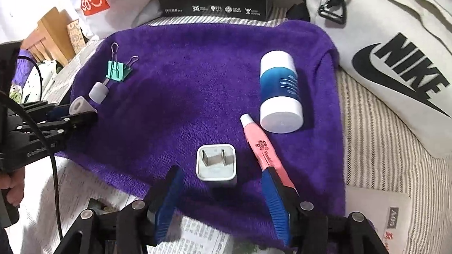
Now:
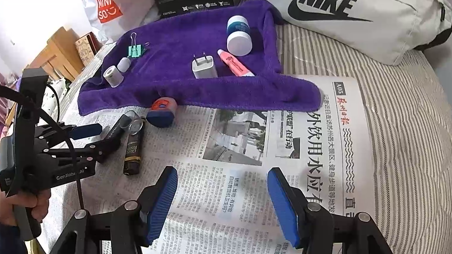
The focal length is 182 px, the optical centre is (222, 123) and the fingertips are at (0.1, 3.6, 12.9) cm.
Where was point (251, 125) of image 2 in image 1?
out of view
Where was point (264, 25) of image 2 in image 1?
[319, 79]
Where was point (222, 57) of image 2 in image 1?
[249, 136]
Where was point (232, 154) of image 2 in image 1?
out of view
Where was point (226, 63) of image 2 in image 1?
[255, 152]
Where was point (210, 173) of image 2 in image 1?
out of view
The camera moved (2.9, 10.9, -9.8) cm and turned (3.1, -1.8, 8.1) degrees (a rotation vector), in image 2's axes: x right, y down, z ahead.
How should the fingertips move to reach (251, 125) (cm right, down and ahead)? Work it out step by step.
Same point in image 1: out of view, so can't triangulate
Depth ≈ 19.4 cm
Right of the camera = (x − centre x) × depth / focal length = (251 − 222) × 19.4 / 182 = 3.1 cm
Down from the camera = (y − centre y) × depth / focal length = (125 − 123) × 19.4 / 182 = 0.2 cm
From the fingertips = (right, down, depth) − fingertips = (3.1, 0.2, 19.4) − (0.1, 3.6, 12.9) = (3.0, -3.4, 6.5) cm
Between the fingers? no
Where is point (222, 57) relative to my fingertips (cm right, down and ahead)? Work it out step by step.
Same point in image 1: (249, 136)
Lens distortion: small
With the camera's turn undone = (249, 136) rotated by (-3.1, 1.8, -8.1) degrees = (257, 142)
Disparity in y = 142 − 57 = 85 px
Pixels from centre = 142 − 123 = 19 px
Depth = (focal length × move down − pixels from centre × move ahead) / disparity = (182 × 10.9 − 19 × (-9.8)) / 85 = (1983.8 − (-186.2)) / 85 = 2170 / 85 = 25.5 cm
Right of the camera ≈ 0.0 cm
Down from the camera ≈ -9.8 cm
From the fingertips = (right, down, depth) − fingertips = (0.0, -9.8, 25.5) − (0.1, 3.6, 12.9) = (-0.1, -13.4, 12.6) cm
Between the fingers? no
